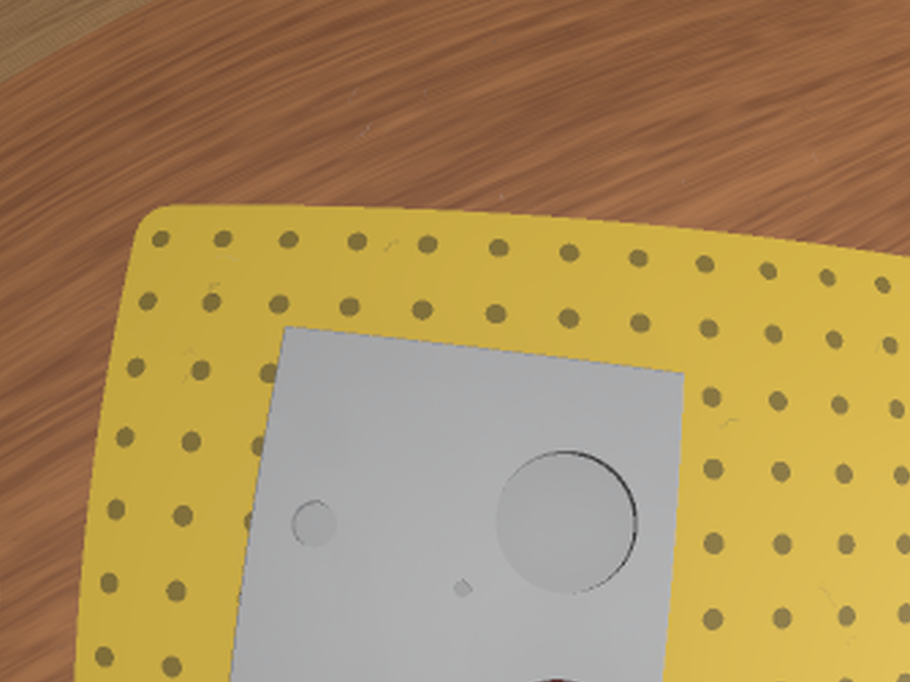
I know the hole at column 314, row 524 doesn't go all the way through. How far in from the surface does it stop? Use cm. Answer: 0.4 centimetres.
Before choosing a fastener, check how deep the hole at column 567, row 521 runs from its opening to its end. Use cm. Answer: 0.4 centimetres.
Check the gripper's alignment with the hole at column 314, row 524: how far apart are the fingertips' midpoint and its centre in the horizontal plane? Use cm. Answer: 6.4 centimetres.
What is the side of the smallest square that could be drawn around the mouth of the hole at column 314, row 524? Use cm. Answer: 1.2 centimetres.
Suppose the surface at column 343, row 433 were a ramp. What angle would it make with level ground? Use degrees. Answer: 0 degrees.
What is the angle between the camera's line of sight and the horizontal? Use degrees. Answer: 70 degrees.
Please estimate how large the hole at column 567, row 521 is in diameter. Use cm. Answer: 3.7 centimetres.
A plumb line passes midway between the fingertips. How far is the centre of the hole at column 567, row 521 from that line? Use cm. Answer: 5.5 centimetres.
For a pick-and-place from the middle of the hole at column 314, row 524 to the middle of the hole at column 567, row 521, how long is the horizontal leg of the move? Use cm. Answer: 6.5 centimetres.
